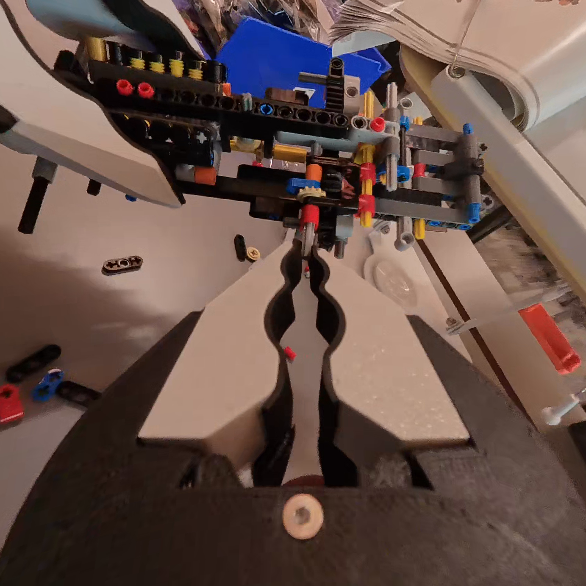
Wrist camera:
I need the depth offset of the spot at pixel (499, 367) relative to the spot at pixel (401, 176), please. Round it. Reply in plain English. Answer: The depth of the spot at pixel (499, 367) exceeds that of the spot at pixel (401, 176) by 26 cm.
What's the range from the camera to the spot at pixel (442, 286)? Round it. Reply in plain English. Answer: From the lens, the spot at pixel (442, 286) is about 44 cm away.
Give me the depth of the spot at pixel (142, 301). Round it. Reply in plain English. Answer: The spot at pixel (142, 301) appears at a camera distance of 22 cm.
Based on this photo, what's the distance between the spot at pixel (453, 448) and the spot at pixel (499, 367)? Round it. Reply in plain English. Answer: Between the spot at pixel (453, 448) and the spot at pixel (499, 367), the distance is 42 cm.
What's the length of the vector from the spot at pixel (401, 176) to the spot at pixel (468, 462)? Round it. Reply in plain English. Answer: The spot at pixel (468, 462) lies at a distance from the spot at pixel (401, 176) of about 13 cm.
